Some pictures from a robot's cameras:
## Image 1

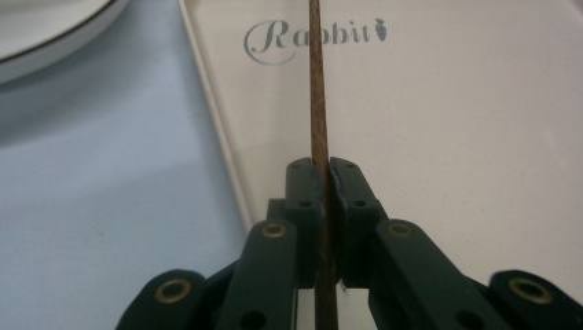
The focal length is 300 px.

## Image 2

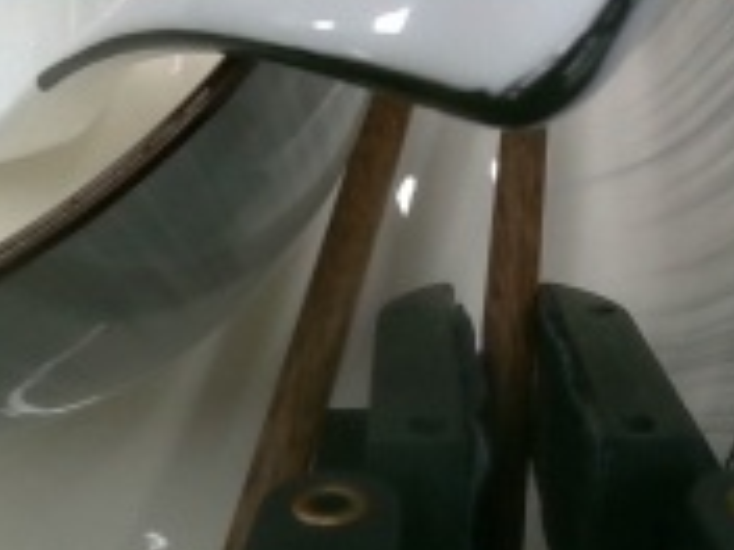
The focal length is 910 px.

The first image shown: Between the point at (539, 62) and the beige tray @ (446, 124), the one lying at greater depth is the point at (539, 62).
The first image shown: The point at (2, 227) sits 4.2 in from the camera.
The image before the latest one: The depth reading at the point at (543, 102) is 8.6 in.
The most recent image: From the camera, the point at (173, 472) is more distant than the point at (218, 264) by 1.6 in.
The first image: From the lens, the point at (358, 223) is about 2.8 in away.
